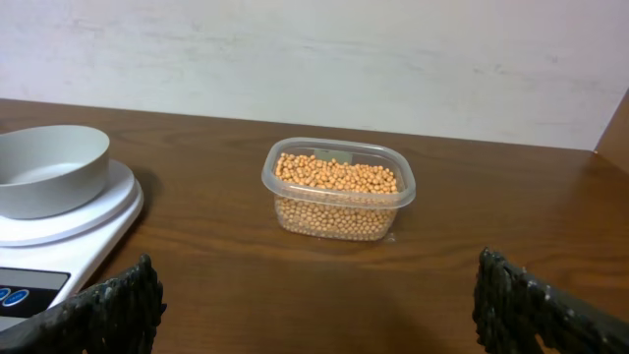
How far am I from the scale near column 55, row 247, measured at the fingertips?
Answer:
29.2 centimeters.
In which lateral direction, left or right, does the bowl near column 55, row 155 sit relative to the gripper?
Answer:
Left.
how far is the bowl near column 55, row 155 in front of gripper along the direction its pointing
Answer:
24.8 centimeters.
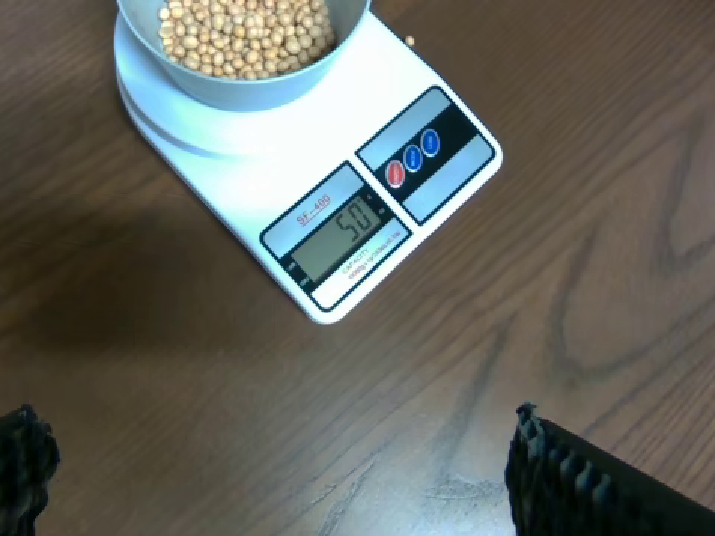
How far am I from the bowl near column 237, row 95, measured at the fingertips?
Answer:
17.7 centimeters.
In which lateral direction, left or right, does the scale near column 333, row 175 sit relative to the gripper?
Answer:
Right.
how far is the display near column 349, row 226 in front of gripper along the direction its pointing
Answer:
18.1 centimeters.
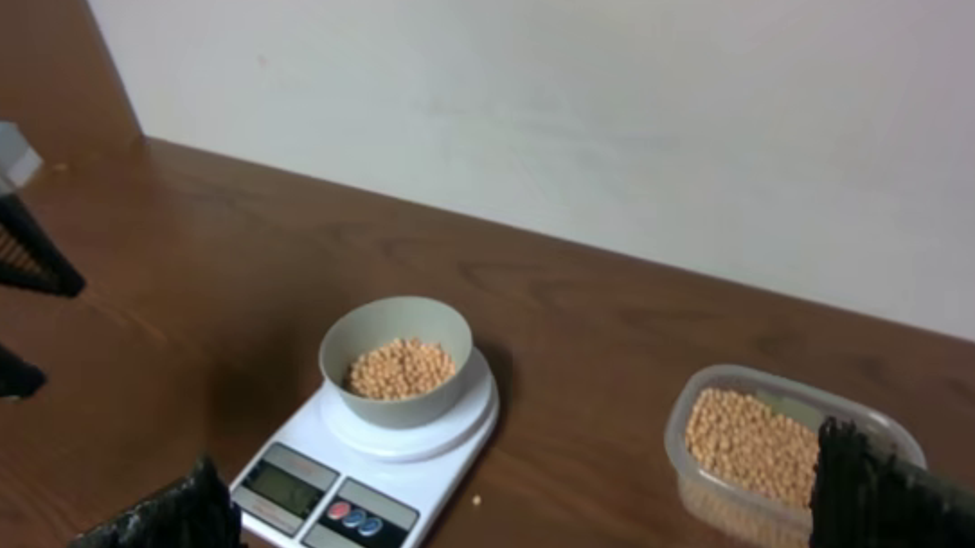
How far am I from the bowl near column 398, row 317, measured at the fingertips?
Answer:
42.2 centimeters.
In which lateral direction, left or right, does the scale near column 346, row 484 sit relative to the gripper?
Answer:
Left.
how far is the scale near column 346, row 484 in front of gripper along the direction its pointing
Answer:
26.4 centimeters.
